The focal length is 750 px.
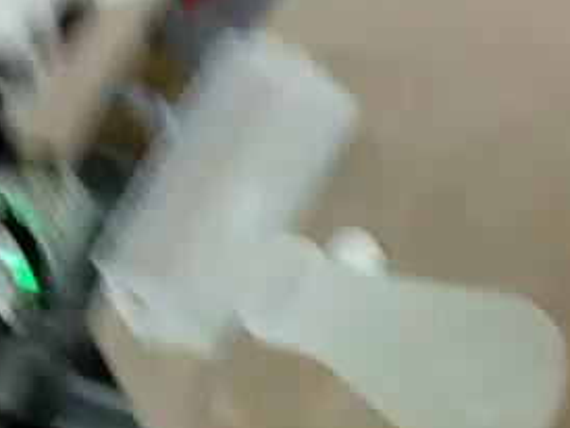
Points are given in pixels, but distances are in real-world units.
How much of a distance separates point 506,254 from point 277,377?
0.225 m

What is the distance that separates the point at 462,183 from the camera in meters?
0.512

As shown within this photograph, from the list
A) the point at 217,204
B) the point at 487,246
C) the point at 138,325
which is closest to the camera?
the point at 487,246

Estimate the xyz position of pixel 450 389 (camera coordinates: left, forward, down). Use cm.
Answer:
(-8.0, 35.6, 8.6)

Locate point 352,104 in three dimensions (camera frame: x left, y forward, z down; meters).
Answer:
(-0.058, 0.660, -0.097)

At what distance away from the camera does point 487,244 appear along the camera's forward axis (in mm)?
467

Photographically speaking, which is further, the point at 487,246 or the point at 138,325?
the point at 138,325

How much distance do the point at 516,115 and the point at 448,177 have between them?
0.220ft

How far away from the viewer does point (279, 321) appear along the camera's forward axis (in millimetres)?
313

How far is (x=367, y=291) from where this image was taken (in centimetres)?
32.9

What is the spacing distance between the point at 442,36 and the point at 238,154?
0.936ft

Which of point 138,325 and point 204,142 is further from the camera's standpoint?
point 204,142

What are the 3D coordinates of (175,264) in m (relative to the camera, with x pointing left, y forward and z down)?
(0.120, 0.819, 0.053)

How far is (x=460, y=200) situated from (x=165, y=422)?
37.8cm

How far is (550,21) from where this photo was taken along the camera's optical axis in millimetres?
510

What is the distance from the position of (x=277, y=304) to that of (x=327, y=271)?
0.083ft

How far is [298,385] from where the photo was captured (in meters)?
0.565

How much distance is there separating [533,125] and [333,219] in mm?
198

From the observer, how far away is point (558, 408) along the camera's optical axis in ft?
1.195

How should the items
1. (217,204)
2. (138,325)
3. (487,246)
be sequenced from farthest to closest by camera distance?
1. (217,204)
2. (138,325)
3. (487,246)

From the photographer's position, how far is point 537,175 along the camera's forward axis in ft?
1.504

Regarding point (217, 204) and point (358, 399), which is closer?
point (358, 399)

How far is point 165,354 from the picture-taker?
2.510 ft
